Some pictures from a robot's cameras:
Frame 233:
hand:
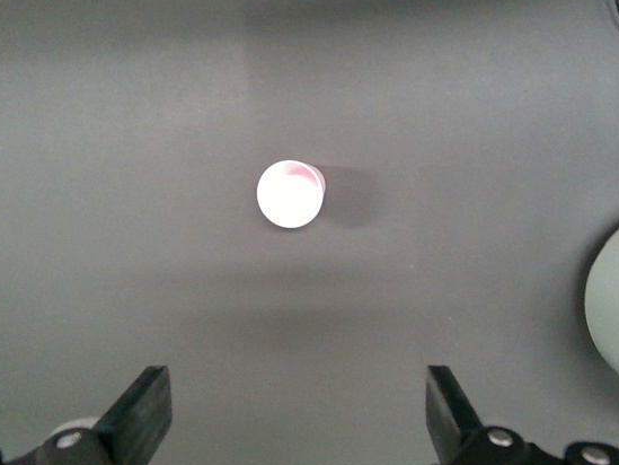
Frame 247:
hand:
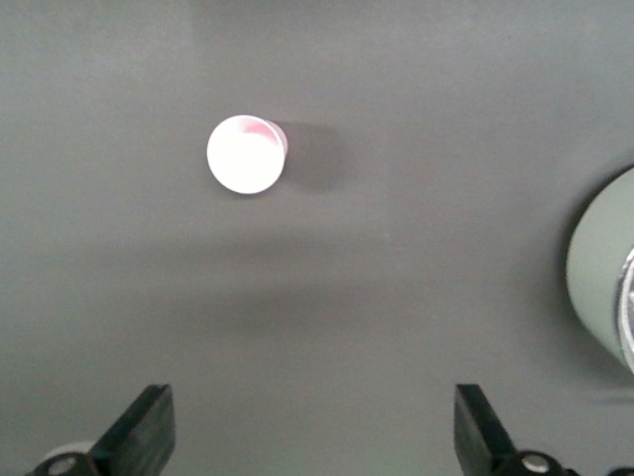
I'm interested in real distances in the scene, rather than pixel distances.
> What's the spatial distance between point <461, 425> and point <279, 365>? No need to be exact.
~51 cm
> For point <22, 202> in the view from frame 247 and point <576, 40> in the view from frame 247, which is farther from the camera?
point <22, 202> in the view from frame 247
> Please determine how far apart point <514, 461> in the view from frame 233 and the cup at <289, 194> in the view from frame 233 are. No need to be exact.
~45 cm
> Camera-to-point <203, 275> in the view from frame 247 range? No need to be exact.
~61 cm
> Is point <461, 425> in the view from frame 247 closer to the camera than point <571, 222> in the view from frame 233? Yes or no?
yes
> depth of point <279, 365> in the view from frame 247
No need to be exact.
~63 cm
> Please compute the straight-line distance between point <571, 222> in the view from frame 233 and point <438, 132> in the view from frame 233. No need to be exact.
~20 cm
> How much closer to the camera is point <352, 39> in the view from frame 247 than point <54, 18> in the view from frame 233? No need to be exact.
9 cm
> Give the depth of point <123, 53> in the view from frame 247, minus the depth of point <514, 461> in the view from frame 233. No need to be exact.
45 cm
